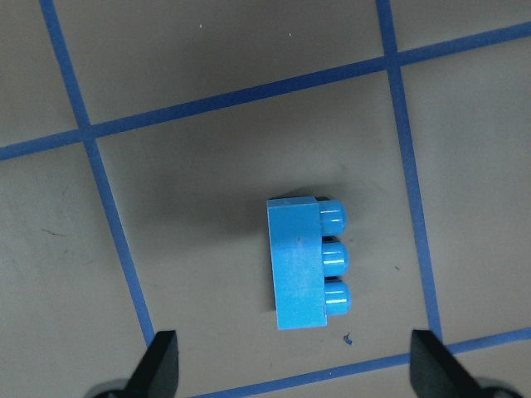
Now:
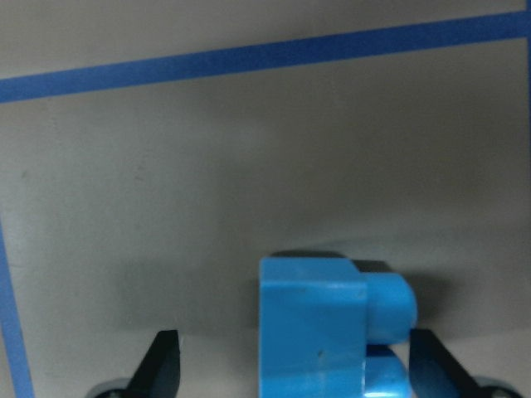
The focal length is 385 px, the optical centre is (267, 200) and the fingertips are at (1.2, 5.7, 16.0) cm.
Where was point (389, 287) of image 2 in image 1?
[331, 204]
